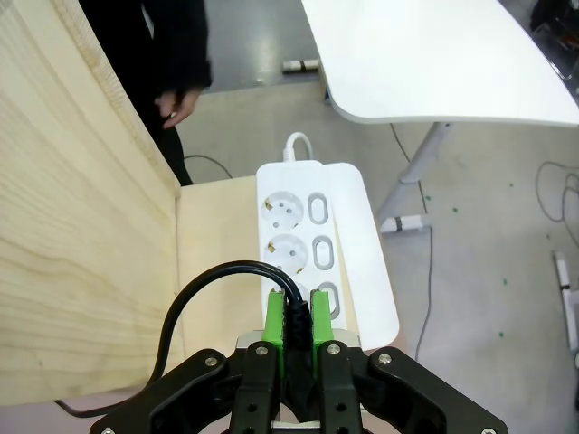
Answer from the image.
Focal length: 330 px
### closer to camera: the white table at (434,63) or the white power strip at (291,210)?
The white power strip.

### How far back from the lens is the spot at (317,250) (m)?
0.28 meters.

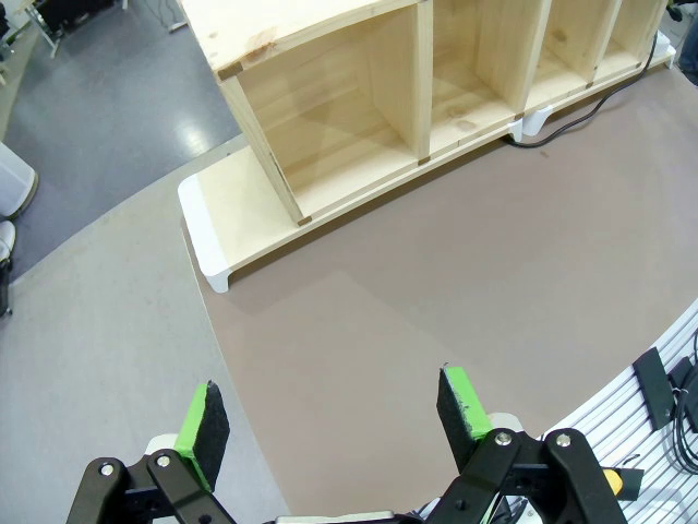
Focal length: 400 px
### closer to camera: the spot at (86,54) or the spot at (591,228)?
The spot at (591,228).

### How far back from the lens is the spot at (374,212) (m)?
0.60 meters.

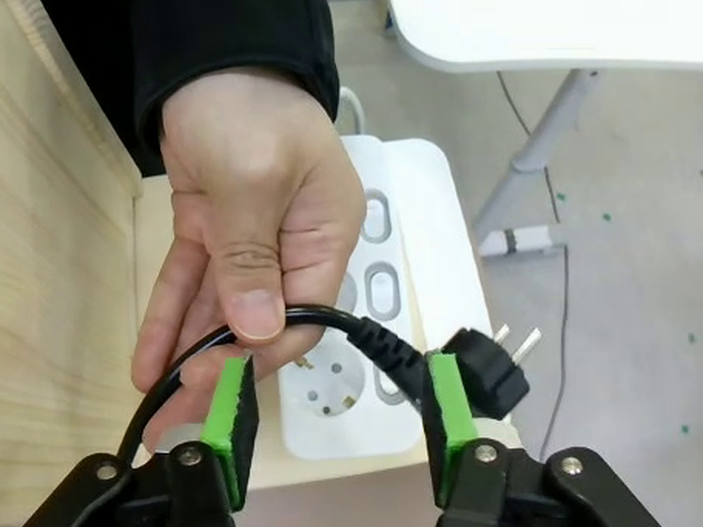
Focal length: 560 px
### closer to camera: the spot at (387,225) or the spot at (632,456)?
The spot at (387,225).

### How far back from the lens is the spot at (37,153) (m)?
0.20 meters.

